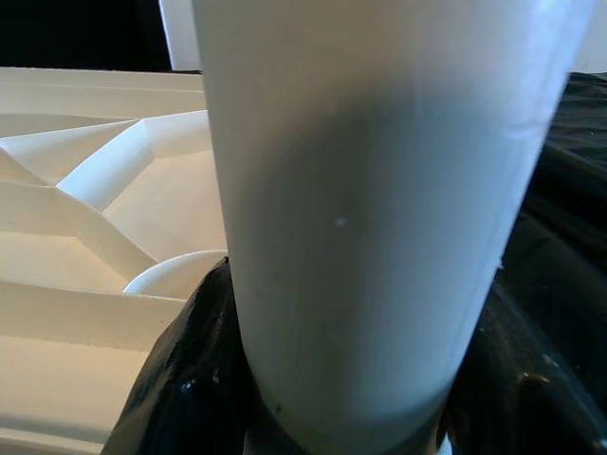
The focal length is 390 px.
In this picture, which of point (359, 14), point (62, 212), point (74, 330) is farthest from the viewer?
point (62, 212)

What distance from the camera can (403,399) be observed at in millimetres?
55

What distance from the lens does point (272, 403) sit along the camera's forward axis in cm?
6.0

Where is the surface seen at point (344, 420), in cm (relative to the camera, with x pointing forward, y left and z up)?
(5.6, -0.6, -2.9)

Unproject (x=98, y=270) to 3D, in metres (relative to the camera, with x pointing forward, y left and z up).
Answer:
(0.164, 0.089, -0.021)

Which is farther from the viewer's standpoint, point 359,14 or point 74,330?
point 74,330

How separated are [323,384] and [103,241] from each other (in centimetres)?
15.0

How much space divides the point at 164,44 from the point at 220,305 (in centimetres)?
60.5

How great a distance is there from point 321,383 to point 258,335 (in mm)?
12

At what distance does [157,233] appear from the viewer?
0.191 metres

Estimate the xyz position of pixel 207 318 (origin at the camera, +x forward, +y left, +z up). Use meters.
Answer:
(0.062, 0.016, -0.016)

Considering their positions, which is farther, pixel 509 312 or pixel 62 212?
pixel 62 212

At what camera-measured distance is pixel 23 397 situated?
113mm

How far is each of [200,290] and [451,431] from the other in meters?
0.048

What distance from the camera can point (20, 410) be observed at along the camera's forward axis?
0.361ft

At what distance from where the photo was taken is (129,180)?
225 mm

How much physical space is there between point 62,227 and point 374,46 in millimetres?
185

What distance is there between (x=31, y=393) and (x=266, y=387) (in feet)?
0.316

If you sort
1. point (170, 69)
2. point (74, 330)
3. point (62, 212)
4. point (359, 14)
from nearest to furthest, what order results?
point (359, 14) < point (74, 330) < point (62, 212) < point (170, 69)

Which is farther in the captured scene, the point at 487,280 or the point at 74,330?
the point at 74,330

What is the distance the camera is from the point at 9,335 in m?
0.131

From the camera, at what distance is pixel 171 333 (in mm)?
63

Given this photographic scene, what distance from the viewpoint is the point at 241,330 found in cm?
6.2
